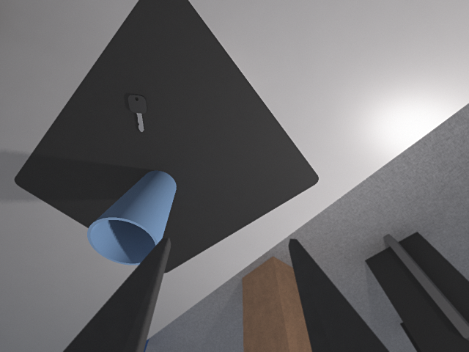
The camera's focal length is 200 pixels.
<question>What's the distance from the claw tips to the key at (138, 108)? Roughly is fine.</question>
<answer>21 centimetres</answer>
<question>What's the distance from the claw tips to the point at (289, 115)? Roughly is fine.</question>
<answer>19 centimetres</answer>
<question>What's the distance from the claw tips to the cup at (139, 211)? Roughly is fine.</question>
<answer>13 centimetres</answer>
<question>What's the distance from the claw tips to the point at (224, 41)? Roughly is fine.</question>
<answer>20 centimetres</answer>
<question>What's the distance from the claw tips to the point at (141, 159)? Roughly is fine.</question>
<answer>22 centimetres</answer>
